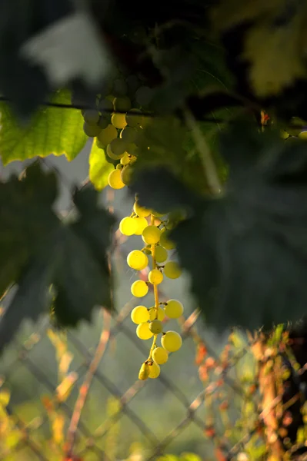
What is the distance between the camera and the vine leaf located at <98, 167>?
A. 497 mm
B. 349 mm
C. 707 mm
C
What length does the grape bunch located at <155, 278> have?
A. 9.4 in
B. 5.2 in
B
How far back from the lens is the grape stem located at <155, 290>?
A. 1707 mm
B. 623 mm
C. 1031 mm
B
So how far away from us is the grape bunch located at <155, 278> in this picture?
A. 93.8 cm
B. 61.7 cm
B
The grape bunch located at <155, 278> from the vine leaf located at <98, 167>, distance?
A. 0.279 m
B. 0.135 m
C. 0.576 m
B
